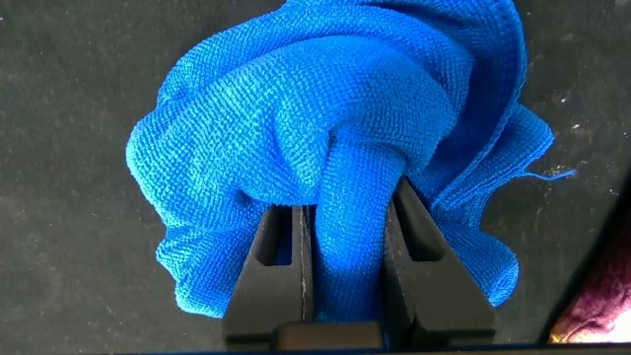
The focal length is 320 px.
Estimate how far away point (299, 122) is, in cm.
7.7
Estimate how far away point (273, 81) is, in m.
0.079
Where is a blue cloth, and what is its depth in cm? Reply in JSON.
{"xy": [325, 128], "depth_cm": 7.7}
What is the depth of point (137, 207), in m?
0.126
